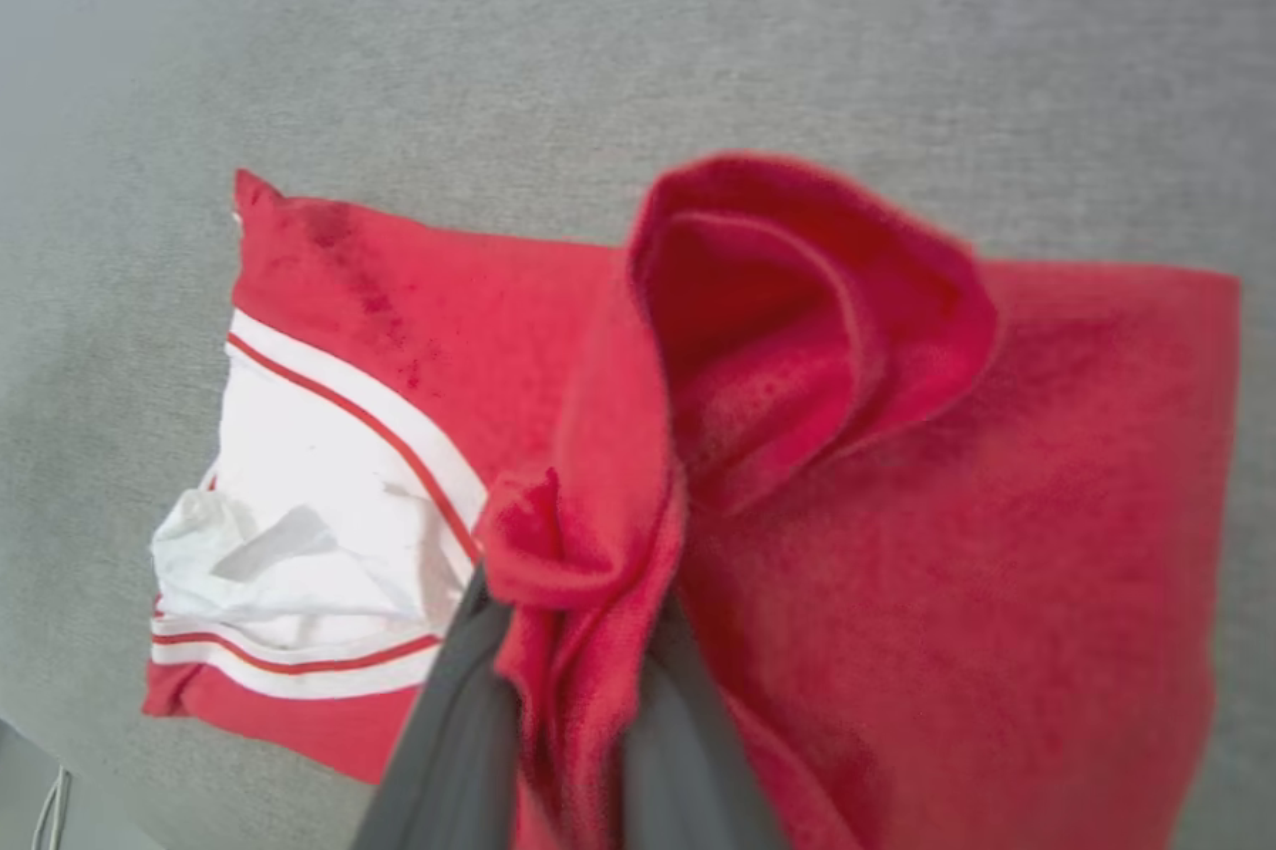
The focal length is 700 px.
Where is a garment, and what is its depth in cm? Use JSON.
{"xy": [956, 444], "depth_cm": 14.7}
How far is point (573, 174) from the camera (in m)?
0.223
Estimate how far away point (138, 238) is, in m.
0.334
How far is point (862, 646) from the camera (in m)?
0.148
